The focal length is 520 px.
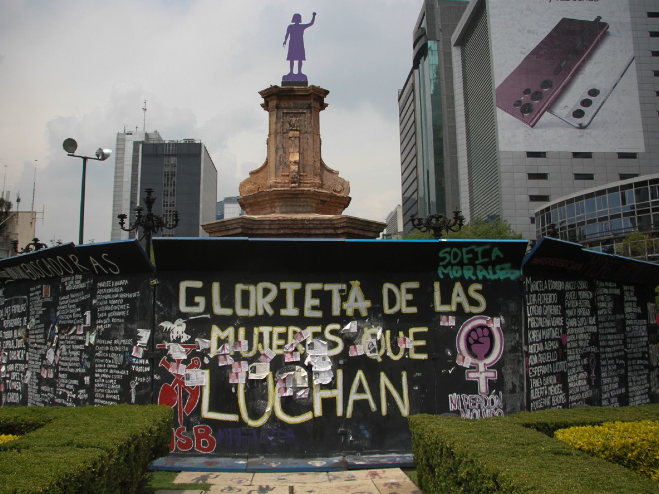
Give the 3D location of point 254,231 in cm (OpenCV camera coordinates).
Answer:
(-167, -35, 1159)

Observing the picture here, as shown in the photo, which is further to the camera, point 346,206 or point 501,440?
point 346,206

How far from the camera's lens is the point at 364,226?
38.7 feet

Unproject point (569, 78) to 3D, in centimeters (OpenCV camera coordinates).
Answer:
(3309, -2333, 7312)

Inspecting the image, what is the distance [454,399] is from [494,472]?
10.9ft

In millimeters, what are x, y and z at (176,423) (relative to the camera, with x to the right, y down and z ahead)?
(-2010, 2323, 6856)

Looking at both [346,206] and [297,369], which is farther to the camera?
[346,206]

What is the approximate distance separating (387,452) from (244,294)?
2823 millimetres

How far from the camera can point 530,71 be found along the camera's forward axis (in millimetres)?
72816

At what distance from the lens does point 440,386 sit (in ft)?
23.5

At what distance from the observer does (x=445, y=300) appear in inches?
289

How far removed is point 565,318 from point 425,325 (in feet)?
7.64

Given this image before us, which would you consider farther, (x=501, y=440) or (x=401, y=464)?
(x=401, y=464)

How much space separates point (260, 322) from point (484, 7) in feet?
273

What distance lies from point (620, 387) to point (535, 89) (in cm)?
7181

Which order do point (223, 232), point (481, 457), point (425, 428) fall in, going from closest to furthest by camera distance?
point (481, 457), point (425, 428), point (223, 232)

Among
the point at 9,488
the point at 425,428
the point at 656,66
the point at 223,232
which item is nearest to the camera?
the point at 9,488

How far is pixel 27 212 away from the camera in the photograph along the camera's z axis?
5524 cm

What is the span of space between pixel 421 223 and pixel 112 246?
9.03 m

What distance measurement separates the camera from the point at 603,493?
3343 mm

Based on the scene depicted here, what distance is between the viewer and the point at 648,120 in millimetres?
72286

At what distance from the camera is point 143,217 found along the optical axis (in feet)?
41.3

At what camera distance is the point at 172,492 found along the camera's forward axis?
5709 millimetres
